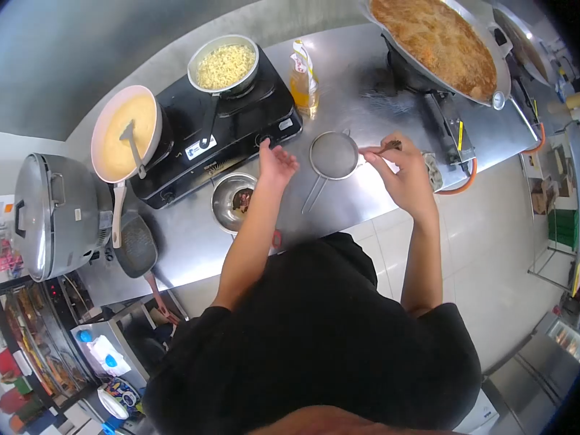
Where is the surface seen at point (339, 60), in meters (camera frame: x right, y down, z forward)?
(0.238, -0.699, 0.801)

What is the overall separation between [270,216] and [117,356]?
132.8 centimetres

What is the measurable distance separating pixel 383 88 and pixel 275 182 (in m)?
0.55

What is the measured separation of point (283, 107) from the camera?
568 mm

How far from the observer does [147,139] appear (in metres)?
0.53

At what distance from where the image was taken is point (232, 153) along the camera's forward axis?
753 mm

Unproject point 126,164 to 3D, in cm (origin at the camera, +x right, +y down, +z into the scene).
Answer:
(-50.3, -17.1, 54.2)

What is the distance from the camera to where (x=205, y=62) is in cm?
49.1

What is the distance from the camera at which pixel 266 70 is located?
55.8 cm

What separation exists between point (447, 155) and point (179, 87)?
3.122ft

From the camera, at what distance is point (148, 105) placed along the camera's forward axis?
50.5 centimetres

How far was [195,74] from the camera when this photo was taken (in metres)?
0.49

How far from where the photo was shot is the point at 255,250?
0.45 meters

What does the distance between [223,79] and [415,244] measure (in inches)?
22.96

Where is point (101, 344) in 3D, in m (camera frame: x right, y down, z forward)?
(-1.169, 0.807, 0.847)

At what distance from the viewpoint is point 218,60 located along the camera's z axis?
0.49m
